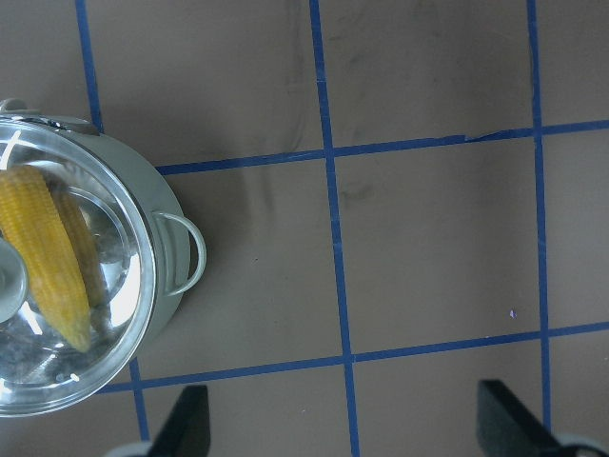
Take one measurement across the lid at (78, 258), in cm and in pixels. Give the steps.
Physical size ≈ 21.0 cm
Endpoints: (78, 144), (78, 401)
Apparent size = 401 - 144 = 257 px
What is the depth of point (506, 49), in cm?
48.3
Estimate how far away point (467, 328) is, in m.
0.518
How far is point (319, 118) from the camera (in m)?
0.481
